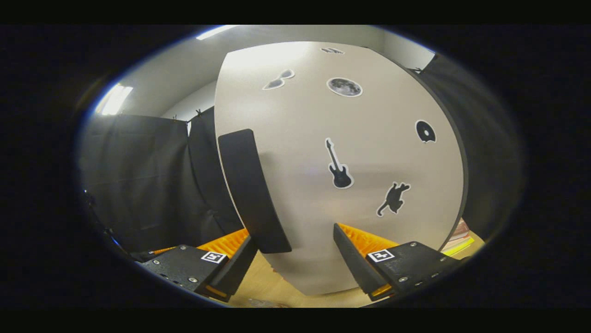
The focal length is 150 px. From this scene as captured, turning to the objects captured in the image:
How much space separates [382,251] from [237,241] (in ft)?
0.373

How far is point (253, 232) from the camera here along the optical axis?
0.382ft

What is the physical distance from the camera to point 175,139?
31.74 inches

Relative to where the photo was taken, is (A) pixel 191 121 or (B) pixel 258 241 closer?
(B) pixel 258 241

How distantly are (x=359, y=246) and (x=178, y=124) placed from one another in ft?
4.156

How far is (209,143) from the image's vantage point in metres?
0.963

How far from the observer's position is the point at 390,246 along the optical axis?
3.14 inches

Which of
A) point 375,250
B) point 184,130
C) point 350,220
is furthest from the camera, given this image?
point 184,130

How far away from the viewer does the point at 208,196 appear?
0.934 meters

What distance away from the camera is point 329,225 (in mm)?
149

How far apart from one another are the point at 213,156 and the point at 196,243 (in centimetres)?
74.0

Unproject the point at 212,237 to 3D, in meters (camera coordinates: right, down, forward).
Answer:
(-0.630, 0.569, 0.870)

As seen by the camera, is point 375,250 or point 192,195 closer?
point 375,250

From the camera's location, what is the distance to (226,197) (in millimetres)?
955

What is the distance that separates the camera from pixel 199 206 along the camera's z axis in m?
0.888

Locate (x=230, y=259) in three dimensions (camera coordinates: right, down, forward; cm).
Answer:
(-4.5, 6.9, 7.6)

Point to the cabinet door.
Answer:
(323,138)

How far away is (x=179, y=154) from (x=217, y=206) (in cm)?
54.2
